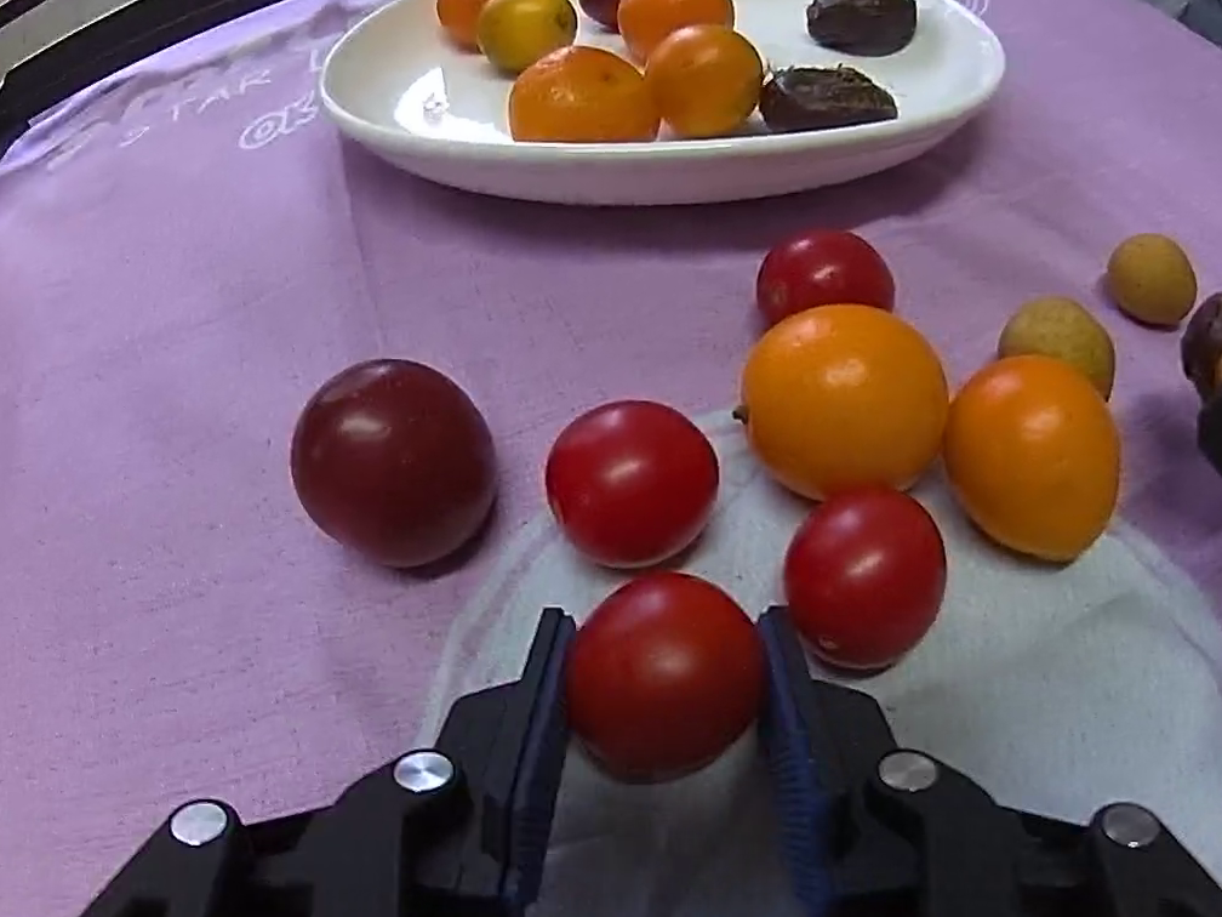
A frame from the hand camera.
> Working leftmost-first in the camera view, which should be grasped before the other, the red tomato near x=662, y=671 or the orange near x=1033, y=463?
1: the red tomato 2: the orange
1
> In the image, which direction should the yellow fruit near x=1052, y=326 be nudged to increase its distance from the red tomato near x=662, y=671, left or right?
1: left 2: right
2
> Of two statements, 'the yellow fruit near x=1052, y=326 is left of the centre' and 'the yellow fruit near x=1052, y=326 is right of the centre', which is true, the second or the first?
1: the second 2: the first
1
